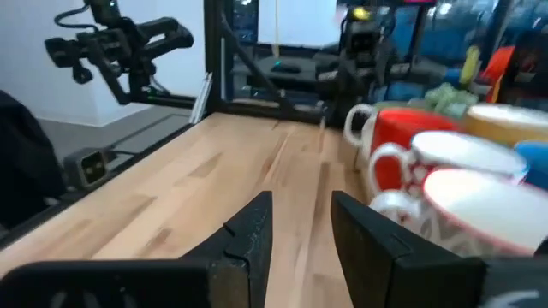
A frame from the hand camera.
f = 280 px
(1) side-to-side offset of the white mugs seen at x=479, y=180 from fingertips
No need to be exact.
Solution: 12 cm to the right
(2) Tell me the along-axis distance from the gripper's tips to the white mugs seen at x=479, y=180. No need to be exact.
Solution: about 7 cm
